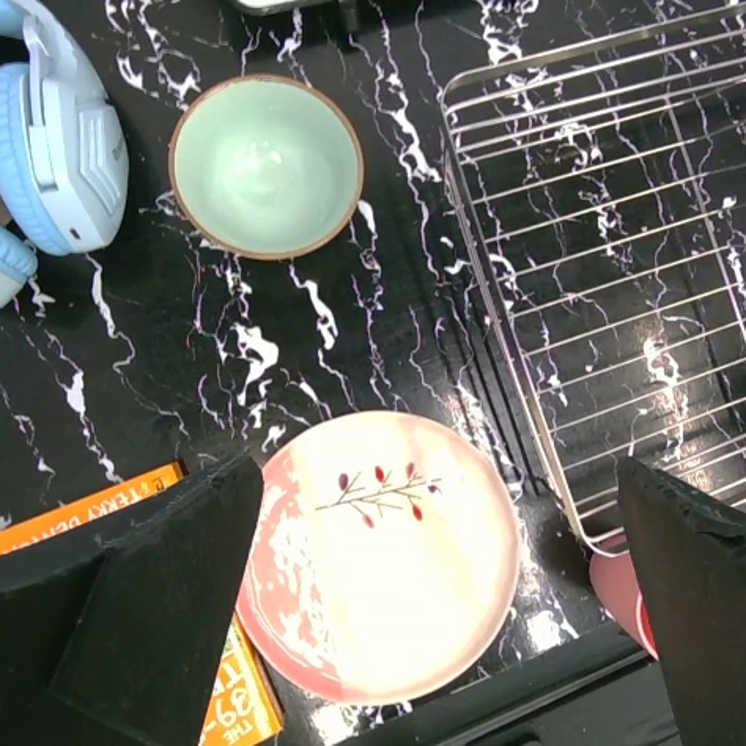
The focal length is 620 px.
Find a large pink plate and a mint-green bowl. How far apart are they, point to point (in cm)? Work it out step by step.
Large pink plate: pixel (378, 589), depth ≈ 44.6 cm
Mint-green bowl: pixel (266, 156), depth ≈ 41.8 cm
Gap in the image plane ≈ 31.4 cm
Depth gap = 44.6 - 41.8 = 2.8 cm
Distance = √(gap in the image plane² + depth gap²) = √(31.4² + 2.8²) = 31.5 cm
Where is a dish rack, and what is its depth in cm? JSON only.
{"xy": [696, 216], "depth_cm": 51.4}
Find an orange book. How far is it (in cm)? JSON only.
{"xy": [246, 716], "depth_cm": 41.0}
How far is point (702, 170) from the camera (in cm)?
51.7
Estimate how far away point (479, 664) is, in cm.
46.4
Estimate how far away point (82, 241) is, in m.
0.369
